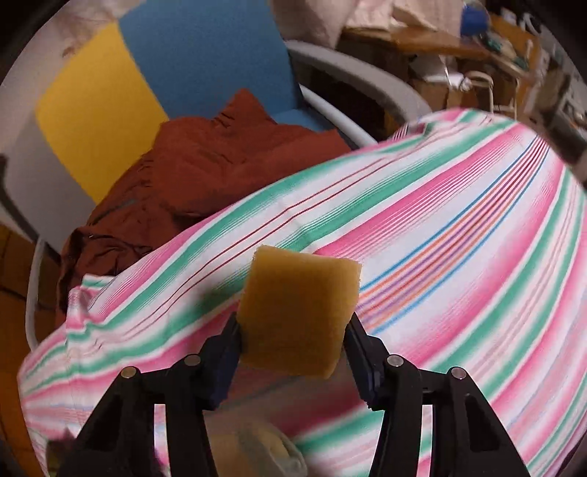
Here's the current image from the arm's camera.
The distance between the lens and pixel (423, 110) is 9.2 inches.
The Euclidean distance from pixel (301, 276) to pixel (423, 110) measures 12.3 inches.
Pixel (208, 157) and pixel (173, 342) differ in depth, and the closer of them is pixel (173, 342).
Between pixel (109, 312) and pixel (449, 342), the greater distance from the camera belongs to pixel (109, 312).
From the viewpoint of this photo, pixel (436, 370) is 4.6 inches away.
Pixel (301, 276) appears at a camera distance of 4.4 inches.
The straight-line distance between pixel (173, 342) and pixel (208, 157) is 6.7 inches.
